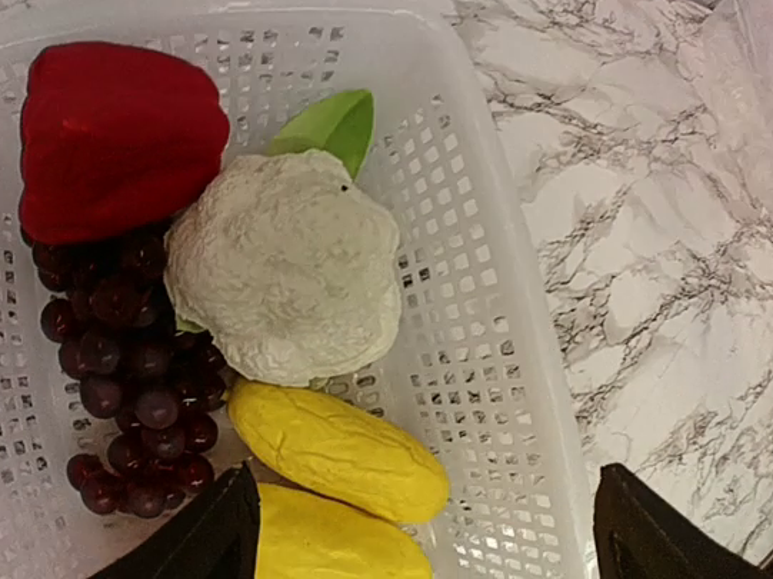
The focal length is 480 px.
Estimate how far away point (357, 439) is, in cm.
20.3
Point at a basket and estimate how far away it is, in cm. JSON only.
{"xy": [470, 379], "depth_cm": 22.2}
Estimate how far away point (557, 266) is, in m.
0.332
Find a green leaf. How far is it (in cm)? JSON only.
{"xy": [336, 125], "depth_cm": 23.6}
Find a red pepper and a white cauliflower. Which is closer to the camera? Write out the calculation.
Red pepper: pixel (123, 125), depth ≈ 14.6 cm
White cauliflower: pixel (279, 258), depth ≈ 17.1 cm
Depths: 14.6 < 17.1
Closer: red pepper
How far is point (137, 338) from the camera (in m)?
0.174
